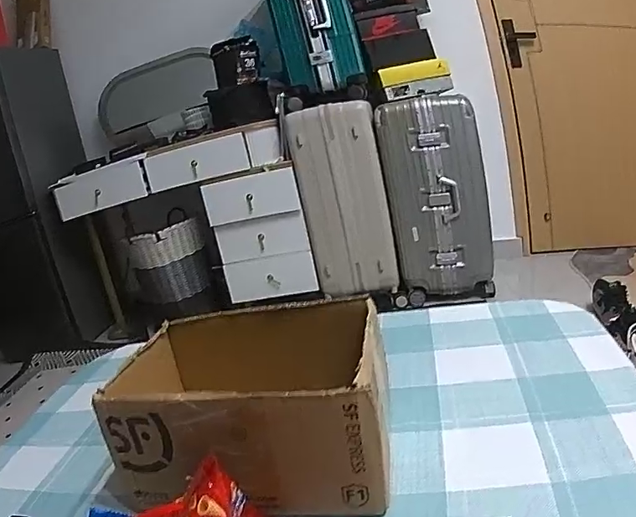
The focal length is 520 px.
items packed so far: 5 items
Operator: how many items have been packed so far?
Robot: 5 items
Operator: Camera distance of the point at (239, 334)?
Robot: 45 cm
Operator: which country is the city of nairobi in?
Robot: kenya
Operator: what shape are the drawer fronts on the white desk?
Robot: rectangular
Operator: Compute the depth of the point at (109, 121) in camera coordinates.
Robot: 223 cm
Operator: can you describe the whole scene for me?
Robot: it's an indoor room with a cloth-covered table up front, holding an empty open carton and a shiny red packet. behind it there's a white desk with drawers, a woven basket underneath and some big suitcases with more things stacked on top. a wooden door is on the right and a dark grey cabinet or fridge is on the left.
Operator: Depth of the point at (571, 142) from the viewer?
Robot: 208 cm
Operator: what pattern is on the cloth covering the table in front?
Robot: blue-green and white checks
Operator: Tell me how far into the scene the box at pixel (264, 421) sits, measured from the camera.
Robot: 30 cm
